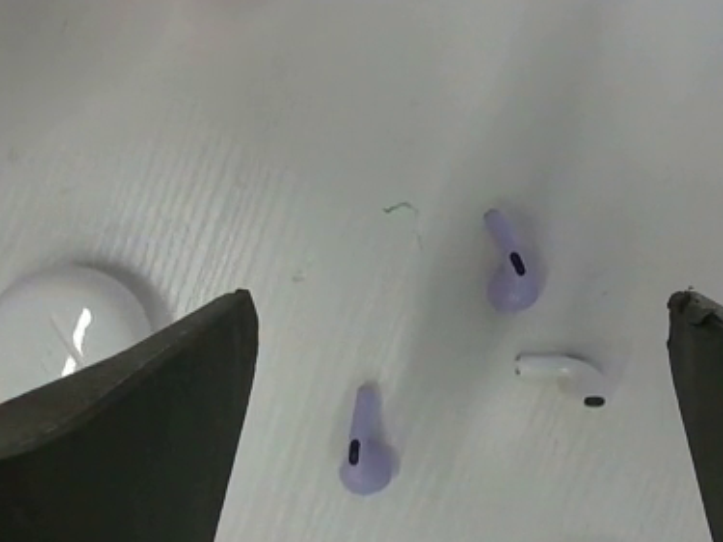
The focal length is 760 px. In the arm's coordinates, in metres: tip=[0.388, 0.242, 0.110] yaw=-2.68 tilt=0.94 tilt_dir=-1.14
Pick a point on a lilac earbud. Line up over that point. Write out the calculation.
Lilac earbud: pixel (515, 282)
Going straight down, the gripper lands at: (448, 288)
Gap right in the image ≈ 0.020 m
Gap up in the image ≈ 0.002 m
Image right, in the arm's axes = (cos(yaw), sin(yaw)) = (cos(-2.68), sin(-2.68)) = (-0.895, -0.445)
Image up, in the arm's axes = (-sin(yaw), cos(yaw)) = (0.445, -0.895)
Move = gap right × image right + gap up × image up = 0.020 × (-0.895, -0.445) + 0.002 × (0.445, -0.895) = (-0.017, -0.011) m
New position = tip + move = (0.388, 0.242) + (-0.017, -0.011) = (0.371, 0.231) m
Length of the move = √((-0.017)² + (-0.011)²) = 0.02025 m
Lined up before moving (within 0.02 m)? 0.02025 ≥ 0.02, so no
